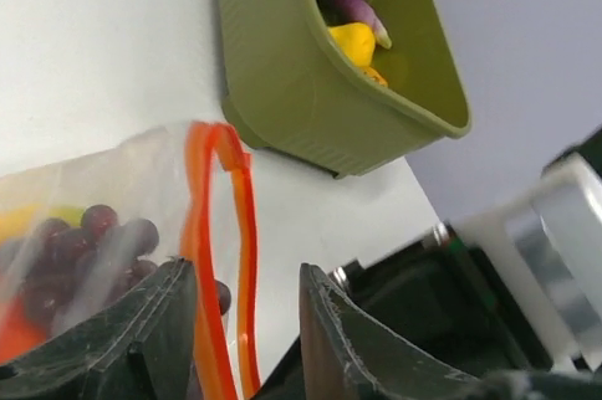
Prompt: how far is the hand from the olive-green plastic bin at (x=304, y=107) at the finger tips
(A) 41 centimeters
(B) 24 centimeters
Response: A

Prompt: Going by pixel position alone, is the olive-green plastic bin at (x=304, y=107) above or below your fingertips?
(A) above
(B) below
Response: A

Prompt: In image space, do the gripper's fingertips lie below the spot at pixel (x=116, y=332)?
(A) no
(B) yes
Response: A

